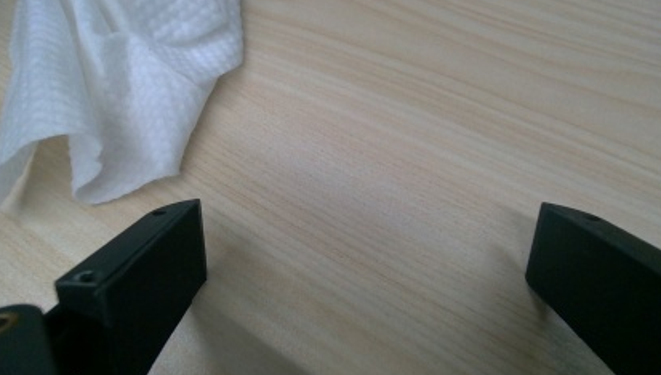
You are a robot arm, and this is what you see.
Q1. Please report the distance between the lens and the towel at (x=112, y=84). (in m)
A1. about 0.110 m

Q2. Camera distance of the surface at (x=455, y=229) (m)?
A2. about 0.105 m

Q3. Find the real distance, not the image one, between the surface at (x=112, y=39) and the towel at (x=112, y=84). (in m)
A3. about 0.015 m

Q4. How far apart, point to point, are the surface at (x=503, y=188) and the surface at (x=530, y=42) (m)?
A4. about 0.072 m

Q5. Can you tell me whether the surface at (x=530, y=42) or the surface at (x=112, y=39) is closer to the camera?
A5. the surface at (x=112, y=39)

Q6. I'd like to know the distance between the surface at (x=484, y=106) and the surface at (x=47, y=120). (in m)
A6. about 0.134 m

Q7. Please report the distance between the lens and the surface at (x=484, y=106). (in m)
A7. about 0.126 m

Q8. Please determine how far apart the surface at (x=463, y=13) and the surface at (x=455, y=229) are. (in m)
A8. about 0.100 m

